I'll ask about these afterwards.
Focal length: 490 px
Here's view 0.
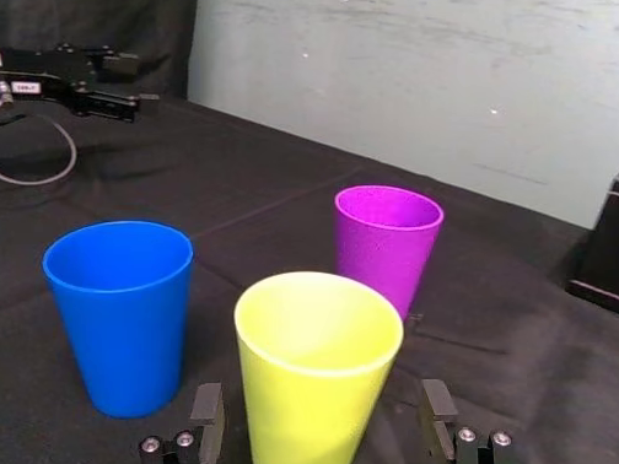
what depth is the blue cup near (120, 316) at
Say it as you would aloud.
one hundred ninety-three millimetres
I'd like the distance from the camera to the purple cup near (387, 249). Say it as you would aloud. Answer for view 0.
two hundred sixty-six millimetres
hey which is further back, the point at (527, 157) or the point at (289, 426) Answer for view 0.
the point at (527, 157)
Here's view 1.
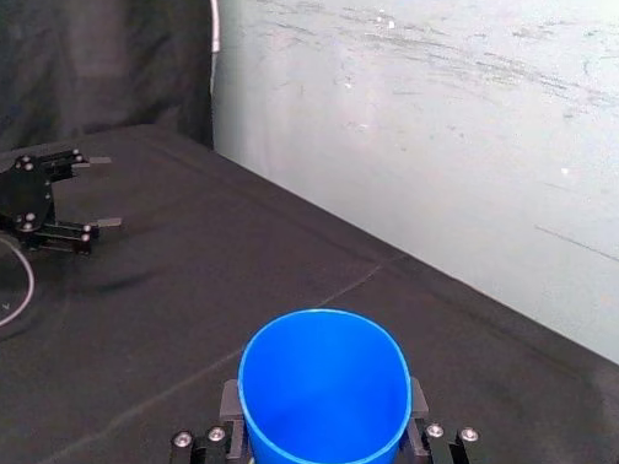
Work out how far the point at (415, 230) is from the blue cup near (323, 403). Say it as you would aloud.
six hundred eighty-nine millimetres
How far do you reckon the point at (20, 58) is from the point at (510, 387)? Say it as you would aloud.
seven hundred seventy-one millimetres
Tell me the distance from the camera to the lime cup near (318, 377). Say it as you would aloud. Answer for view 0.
one hundred fifty-four millimetres
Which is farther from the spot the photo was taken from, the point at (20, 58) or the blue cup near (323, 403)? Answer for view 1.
the point at (20, 58)
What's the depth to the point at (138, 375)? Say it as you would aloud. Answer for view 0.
two hundred fourteen millimetres
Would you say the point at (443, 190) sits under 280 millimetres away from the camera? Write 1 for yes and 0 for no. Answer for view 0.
0
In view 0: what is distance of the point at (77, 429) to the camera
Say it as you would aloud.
two hundred twenty millimetres
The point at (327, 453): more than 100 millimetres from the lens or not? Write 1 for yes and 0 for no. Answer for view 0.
1
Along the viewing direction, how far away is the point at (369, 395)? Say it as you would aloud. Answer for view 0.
one hundred seventy-one millimetres
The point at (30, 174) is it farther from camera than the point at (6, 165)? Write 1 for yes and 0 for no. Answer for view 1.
0
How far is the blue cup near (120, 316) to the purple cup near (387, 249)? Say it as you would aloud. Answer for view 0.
one hundred forty-two millimetres
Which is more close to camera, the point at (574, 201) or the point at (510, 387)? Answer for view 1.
the point at (510, 387)
